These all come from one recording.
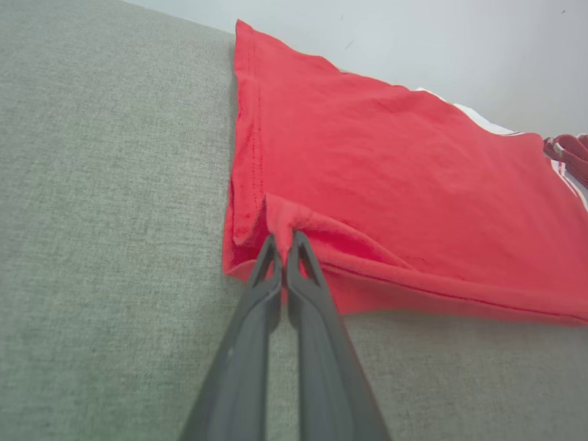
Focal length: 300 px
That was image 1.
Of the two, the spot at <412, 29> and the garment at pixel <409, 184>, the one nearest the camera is the garment at pixel <409, 184>.
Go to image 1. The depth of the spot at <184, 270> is 13.5 cm.
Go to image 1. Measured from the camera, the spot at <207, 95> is 22.4 cm away.
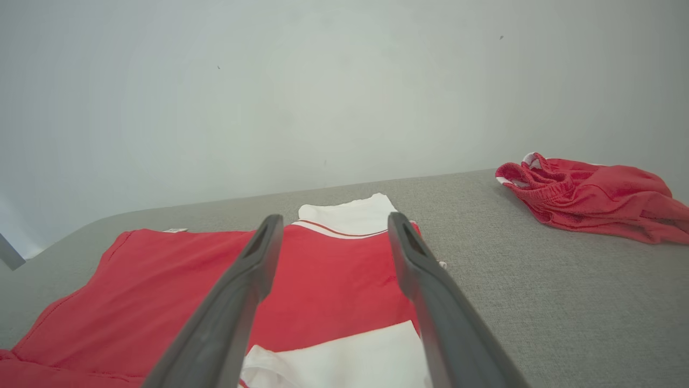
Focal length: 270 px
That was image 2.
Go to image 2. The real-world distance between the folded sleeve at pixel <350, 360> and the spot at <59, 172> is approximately 105.8 cm.
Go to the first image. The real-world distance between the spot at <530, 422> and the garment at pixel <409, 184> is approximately 17.0 cm.
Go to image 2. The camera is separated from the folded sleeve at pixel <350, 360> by 19.3 cm.
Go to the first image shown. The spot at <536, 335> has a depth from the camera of 19.4 cm.
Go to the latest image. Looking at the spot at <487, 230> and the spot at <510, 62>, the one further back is the spot at <510, 62>.
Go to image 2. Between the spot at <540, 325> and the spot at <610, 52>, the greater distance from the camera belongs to the spot at <610, 52>.
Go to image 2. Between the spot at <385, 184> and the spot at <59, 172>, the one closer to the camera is the spot at <385, 184>.
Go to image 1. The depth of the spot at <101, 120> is 17.0 cm.
